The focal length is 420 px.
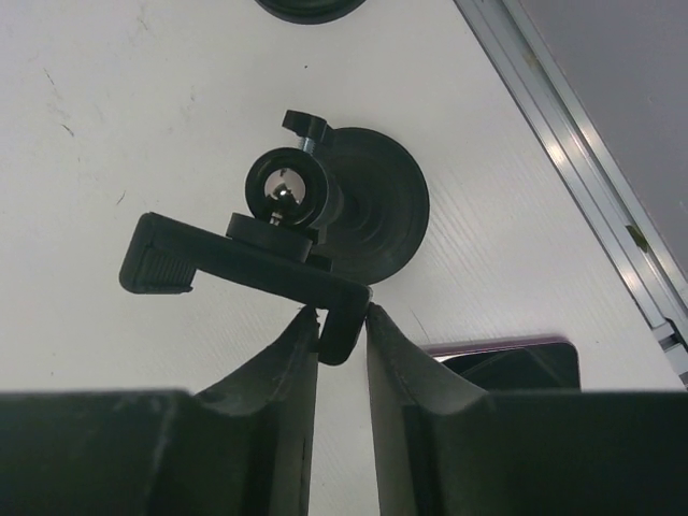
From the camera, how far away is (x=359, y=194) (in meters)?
0.29

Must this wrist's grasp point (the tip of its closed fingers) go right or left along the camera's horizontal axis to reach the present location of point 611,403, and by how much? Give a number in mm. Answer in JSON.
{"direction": "right", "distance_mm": 22}

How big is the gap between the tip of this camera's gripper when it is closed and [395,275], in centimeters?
16.2

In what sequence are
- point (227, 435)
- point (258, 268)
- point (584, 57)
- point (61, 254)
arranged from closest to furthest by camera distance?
1. point (227, 435)
2. point (258, 268)
3. point (584, 57)
4. point (61, 254)

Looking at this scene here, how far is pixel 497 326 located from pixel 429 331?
0.158 ft

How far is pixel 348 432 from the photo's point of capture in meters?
0.32

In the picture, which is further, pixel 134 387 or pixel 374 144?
pixel 134 387

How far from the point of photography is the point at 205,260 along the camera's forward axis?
0.12 m

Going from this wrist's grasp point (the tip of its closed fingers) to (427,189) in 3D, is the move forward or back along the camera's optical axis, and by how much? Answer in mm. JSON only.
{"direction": "forward", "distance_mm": 141}

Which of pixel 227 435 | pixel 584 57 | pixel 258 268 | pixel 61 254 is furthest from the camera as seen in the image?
pixel 61 254

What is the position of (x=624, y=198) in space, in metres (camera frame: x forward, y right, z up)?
(0.298, 0.200, 0.047)

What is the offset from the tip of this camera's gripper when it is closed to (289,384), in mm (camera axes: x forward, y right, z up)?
(-70, -9, -5)

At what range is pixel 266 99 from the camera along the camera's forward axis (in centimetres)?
30.6

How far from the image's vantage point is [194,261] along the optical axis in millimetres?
123

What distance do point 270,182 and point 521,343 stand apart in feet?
0.79

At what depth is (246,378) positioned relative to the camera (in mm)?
84

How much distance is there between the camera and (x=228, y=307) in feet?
1.06

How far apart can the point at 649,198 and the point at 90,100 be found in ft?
1.40

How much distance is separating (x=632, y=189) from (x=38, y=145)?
45.6cm

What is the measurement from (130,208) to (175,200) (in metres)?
0.04

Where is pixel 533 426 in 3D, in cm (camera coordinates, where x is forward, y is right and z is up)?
(3.2, 1.4, -1.2)

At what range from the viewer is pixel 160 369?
33.6cm

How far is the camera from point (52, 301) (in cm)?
34.2

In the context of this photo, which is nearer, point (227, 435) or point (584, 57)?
point (227, 435)

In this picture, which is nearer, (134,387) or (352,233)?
(352,233)

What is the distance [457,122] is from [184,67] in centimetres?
20.6

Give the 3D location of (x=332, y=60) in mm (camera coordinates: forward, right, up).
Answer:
(298, -9, 145)
